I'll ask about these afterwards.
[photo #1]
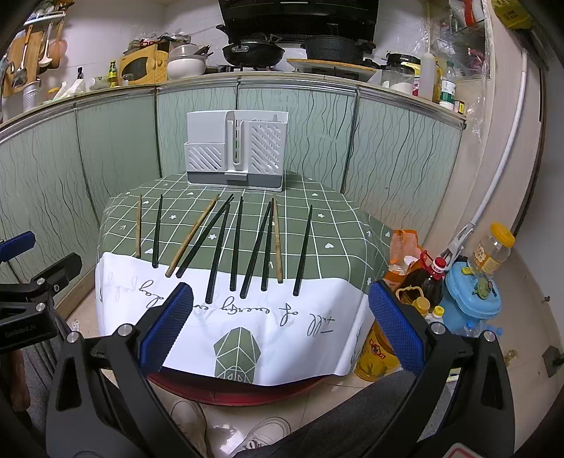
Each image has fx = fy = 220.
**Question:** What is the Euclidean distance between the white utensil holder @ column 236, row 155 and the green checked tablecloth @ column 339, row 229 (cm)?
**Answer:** 27.7 cm

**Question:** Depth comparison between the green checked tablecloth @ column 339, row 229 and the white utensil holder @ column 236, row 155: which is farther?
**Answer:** the white utensil holder

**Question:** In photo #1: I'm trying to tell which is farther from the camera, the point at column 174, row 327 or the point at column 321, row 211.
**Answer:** the point at column 321, row 211

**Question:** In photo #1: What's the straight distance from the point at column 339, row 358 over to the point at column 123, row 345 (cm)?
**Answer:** 33.1 cm

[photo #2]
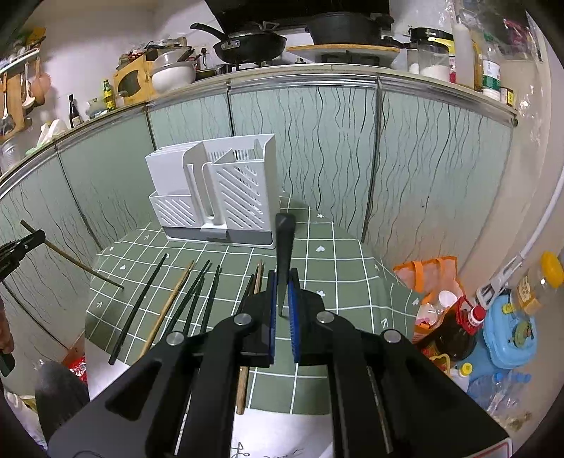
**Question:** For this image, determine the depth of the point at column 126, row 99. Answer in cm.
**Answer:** 86.3 cm

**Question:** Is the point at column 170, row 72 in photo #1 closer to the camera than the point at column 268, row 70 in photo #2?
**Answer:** no

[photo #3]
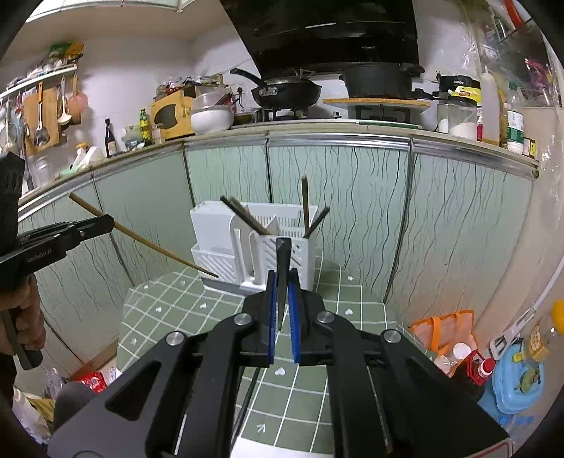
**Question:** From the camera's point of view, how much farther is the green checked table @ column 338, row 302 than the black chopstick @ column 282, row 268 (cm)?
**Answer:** 29.6 cm

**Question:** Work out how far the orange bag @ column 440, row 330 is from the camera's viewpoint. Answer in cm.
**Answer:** 43.2 cm

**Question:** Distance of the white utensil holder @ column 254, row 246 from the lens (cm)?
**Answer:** 36.4 cm

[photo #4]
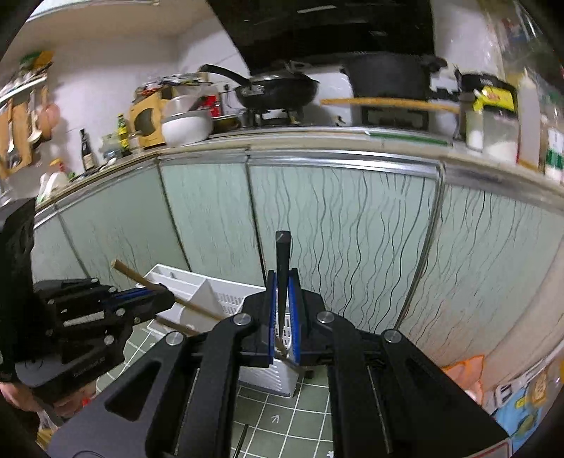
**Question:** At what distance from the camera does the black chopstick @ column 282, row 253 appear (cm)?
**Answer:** 10.3 cm

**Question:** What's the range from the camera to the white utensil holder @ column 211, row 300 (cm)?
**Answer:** 28.6 cm

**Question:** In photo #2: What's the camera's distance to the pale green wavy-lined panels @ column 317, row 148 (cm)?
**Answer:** 59.4 cm

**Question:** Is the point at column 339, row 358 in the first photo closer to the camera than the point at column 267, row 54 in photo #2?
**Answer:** yes

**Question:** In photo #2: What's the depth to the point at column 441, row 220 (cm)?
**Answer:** 53.9 cm

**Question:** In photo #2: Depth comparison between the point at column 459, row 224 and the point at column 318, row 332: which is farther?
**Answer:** the point at column 459, row 224

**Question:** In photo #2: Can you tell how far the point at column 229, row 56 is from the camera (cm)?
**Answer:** 68.2 cm

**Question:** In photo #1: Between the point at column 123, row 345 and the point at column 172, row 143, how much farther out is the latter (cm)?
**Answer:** 84.6 cm

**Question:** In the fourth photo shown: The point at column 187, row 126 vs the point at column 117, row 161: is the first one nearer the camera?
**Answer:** yes

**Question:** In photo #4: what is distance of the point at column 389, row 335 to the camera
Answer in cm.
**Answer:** 6.6 cm

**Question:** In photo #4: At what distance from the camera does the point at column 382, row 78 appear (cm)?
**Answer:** 45.2 cm

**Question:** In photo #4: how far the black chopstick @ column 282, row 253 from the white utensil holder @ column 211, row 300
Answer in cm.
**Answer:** 22.8 cm

